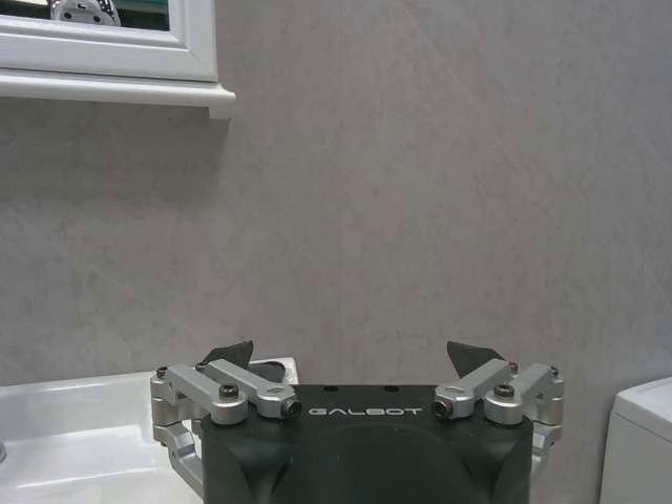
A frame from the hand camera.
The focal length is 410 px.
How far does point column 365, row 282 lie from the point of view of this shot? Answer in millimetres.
664
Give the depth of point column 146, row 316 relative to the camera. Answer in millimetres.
581
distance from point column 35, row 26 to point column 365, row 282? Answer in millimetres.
517
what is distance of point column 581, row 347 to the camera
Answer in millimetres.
798
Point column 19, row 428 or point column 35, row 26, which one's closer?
point column 35, row 26
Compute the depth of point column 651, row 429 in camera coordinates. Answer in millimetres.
752
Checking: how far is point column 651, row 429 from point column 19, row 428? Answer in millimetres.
1041
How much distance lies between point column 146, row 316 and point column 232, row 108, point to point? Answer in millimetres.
318
